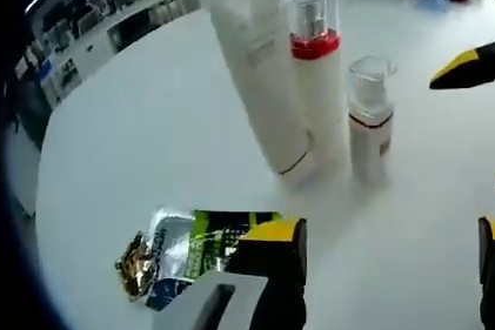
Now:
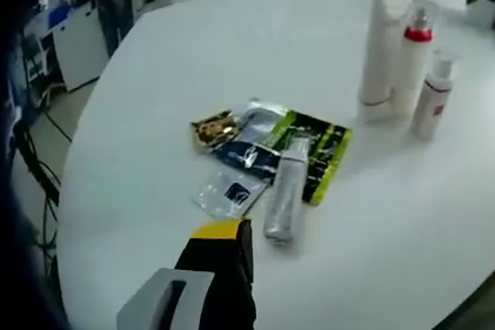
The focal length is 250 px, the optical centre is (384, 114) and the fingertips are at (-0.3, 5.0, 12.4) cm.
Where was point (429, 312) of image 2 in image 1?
out of view
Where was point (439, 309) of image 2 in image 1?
out of view
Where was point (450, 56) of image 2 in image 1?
[377, 72]
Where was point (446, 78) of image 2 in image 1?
[381, 104]
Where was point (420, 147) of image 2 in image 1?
[376, 198]
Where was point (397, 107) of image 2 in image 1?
[325, 151]
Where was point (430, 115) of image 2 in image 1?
[376, 155]
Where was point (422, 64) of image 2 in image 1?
[337, 84]
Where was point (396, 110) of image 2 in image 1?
[325, 156]
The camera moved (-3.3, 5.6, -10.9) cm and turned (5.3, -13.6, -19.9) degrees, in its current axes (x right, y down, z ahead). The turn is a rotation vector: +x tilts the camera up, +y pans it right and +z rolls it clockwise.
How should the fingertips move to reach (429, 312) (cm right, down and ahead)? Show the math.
In image 1: out of view, so can't triangulate
Depth by eye ≈ 16.0 cm
Right of the camera ≈ 3.8 cm
Down from the camera ≈ 17.0 cm
From the fingertips = (right, down, depth) - fingertips = (3.8, 17.0, 16.0) - (-0.3, 5.0, 12.4) = (4.1, 12.0, 3.6) cm
If I closed now, would that point be between the fingertips? no
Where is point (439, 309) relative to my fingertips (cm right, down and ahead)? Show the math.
In image 1: out of view, so can't triangulate
Depth by eye ≈ 16.3 cm
Right of the camera ≈ 4.7 cm
Down from the camera ≈ 16.9 cm
From the fingertips = (right, down, depth) - fingertips = (4.7, 16.9, 16.3) - (-0.3, 5.0, 12.4) = (5.0, 11.9, 3.9) cm
If I closed now, would that point be between the fingertips? no
